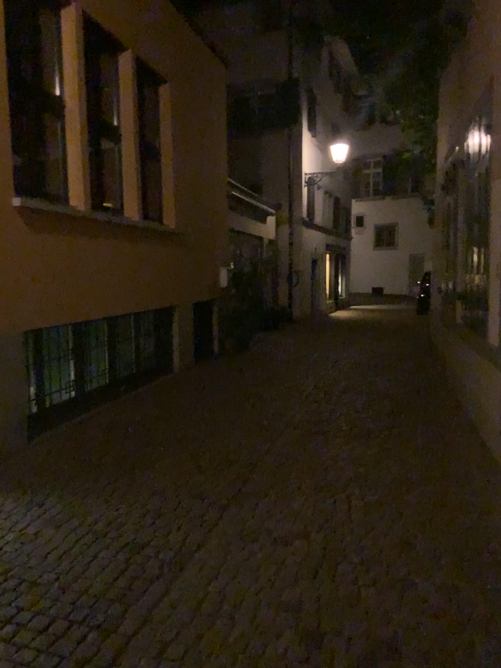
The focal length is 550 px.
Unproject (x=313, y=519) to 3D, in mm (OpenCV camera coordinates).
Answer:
(392, 1187, 3414)

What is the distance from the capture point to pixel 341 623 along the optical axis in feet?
7.94

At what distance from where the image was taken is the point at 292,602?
2.58 meters

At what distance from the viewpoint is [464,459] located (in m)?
4.29

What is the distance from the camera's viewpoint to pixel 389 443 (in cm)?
477

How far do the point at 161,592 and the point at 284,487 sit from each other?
4.60 ft

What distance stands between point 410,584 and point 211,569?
998 millimetres

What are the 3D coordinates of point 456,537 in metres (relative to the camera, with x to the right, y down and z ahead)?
(1.16, 1.18, 3.10)

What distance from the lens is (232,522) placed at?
3.42m

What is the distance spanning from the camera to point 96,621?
247 cm

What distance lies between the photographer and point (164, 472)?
422cm

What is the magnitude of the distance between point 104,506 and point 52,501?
374 mm

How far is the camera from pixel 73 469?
4219 mm

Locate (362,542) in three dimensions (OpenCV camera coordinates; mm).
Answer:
(634, 1209, 3100)

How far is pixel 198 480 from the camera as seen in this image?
4.08m
